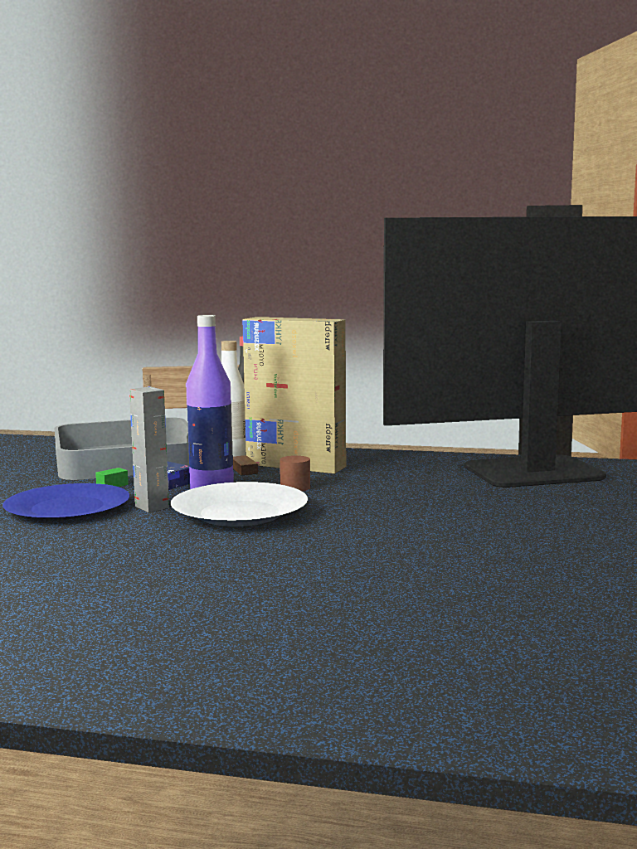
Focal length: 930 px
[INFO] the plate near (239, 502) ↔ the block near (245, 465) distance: 0.2 metres
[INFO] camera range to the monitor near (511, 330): 1.6 metres
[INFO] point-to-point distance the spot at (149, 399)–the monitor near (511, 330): 0.6 metres
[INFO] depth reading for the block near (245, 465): 1.7 metres
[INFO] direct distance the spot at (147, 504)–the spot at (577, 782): 0.9 metres
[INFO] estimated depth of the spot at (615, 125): 5.6 metres
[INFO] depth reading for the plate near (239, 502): 1.5 metres
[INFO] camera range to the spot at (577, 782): 0.7 metres
